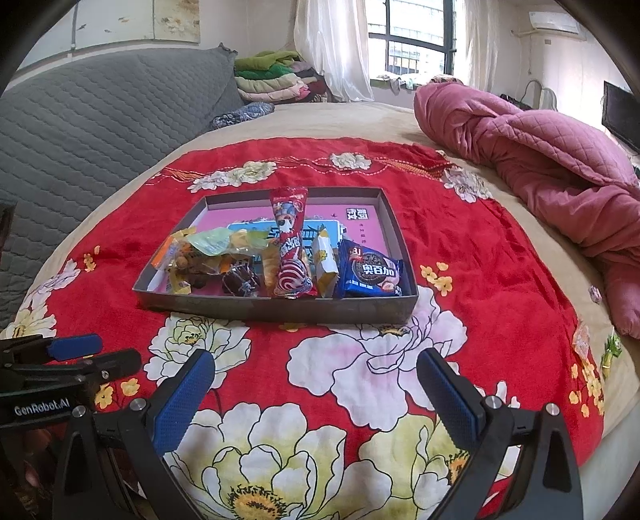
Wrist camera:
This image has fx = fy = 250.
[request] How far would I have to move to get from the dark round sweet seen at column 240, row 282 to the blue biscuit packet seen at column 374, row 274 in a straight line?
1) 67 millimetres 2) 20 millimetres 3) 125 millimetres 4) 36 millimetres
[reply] 3) 125 millimetres
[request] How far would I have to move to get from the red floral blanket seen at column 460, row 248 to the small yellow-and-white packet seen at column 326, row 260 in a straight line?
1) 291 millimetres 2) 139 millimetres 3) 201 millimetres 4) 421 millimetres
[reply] 3) 201 millimetres
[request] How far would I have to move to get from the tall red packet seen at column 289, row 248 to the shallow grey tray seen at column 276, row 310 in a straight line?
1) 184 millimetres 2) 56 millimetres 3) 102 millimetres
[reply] 2) 56 millimetres
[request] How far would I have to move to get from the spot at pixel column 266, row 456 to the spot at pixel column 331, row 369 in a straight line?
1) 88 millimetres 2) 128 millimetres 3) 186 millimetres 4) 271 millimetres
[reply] 1) 88 millimetres
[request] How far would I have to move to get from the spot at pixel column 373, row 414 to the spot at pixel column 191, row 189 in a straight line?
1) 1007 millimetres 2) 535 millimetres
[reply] 2) 535 millimetres
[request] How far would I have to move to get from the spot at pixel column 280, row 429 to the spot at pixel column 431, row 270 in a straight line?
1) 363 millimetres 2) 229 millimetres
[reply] 2) 229 millimetres
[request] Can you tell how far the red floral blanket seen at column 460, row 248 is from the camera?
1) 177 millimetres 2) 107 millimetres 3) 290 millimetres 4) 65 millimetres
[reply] 3) 290 millimetres
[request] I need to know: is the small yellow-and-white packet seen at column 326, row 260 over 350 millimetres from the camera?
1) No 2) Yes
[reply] 1) No
